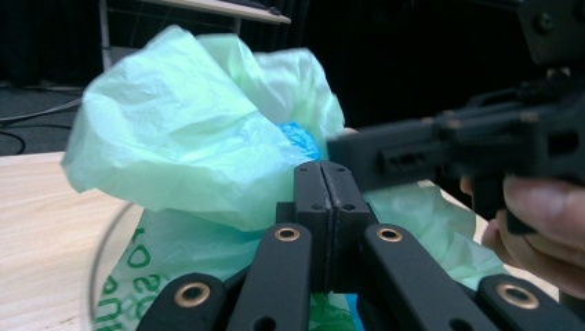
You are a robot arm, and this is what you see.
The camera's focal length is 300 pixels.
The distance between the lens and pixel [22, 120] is 1.61 m.
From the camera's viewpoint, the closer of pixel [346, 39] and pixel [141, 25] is pixel [346, 39].
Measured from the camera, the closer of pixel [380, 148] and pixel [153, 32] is pixel [380, 148].
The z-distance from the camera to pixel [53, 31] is 1.80 m.
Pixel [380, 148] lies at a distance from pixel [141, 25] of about 2.26 m.
